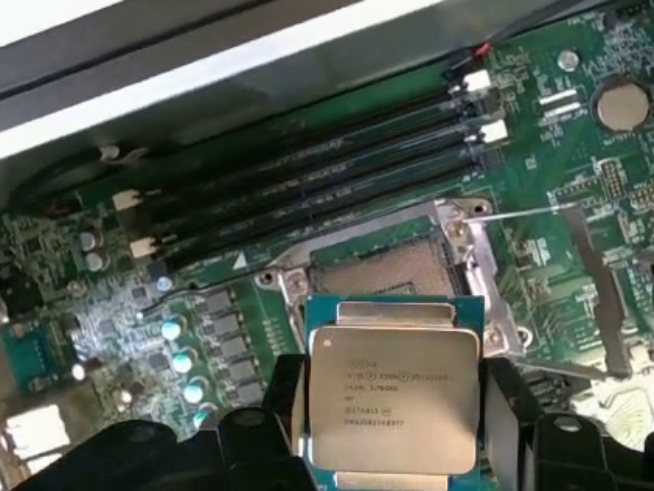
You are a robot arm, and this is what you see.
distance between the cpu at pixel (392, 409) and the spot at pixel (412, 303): 2.4 centimeters
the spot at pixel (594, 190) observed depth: 24.9 centimeters
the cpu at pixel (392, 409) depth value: 14.0 centimeters
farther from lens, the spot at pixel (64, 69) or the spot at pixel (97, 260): The spot at pixel (97, 260)
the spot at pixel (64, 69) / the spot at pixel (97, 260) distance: 17.1 centimeters
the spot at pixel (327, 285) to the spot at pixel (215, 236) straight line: 5.3 centimeters
